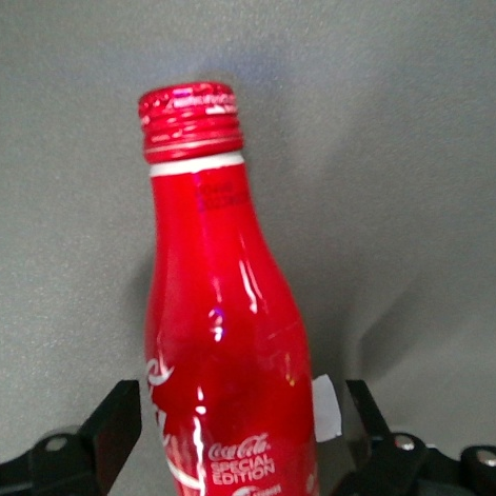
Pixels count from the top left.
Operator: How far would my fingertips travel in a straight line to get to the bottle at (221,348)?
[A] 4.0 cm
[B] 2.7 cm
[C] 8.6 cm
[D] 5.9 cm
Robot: D
